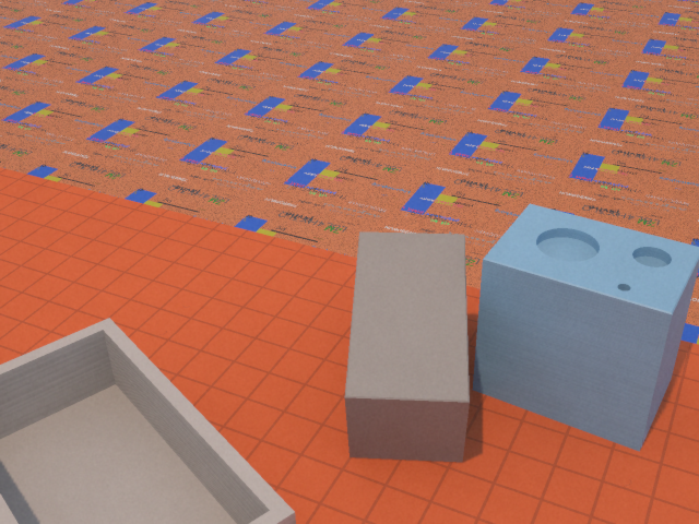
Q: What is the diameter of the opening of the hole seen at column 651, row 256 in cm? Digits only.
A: 1.5
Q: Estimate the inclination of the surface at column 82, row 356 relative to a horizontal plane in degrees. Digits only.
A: 90
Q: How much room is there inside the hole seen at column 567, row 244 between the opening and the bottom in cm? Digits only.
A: 0.4
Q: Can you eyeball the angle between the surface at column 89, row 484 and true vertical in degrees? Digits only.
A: 90
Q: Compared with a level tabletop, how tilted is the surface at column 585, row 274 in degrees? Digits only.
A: 0
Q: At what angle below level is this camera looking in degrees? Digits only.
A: 34
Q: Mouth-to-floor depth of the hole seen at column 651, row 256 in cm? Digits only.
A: 0.5
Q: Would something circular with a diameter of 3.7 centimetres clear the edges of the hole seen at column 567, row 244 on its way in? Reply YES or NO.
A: NO
